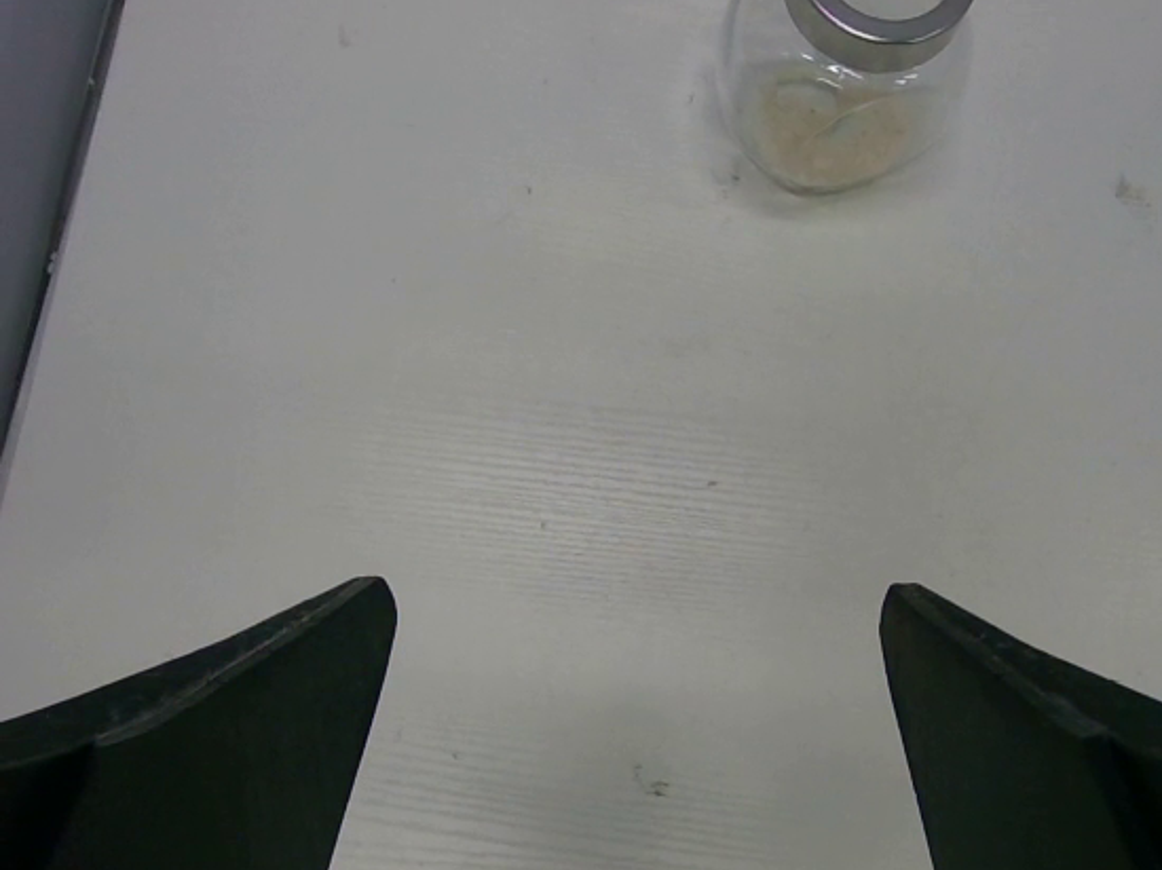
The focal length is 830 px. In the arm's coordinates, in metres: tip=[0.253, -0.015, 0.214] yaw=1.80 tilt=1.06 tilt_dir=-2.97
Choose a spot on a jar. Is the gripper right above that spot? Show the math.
Jar: at (837, 87)
Where the gripper would land: (610, 629)
Gap right in the image ≈ 0.080 m
Gap up in the image ≈ 0.198 m
Image right, in the arm's axes = (cos(yaw), sin(yaw)) = (cos(1.80), sin(1.80)) = (-0.227, 0.974)
Image up, in the arm's axes = (-sin(yaw), cos(yaw)) = (-0.974, -0.227)
Move = gap right · image right + gap up · image up = 0.080 · (-0.227, 0.974) + 0.198 · (-0.974, -0.227) = (-0.211, 0.033) m
New position = tip + move = (0.253, -0.015) + (-0.211, 0.033) = (0.042, 0.018) m
Distance to move = √((-0.211)² + 0.033²) = 0.214 m
Lined up (within 0.02 m)? 0.214 ≥ 0.02, so no
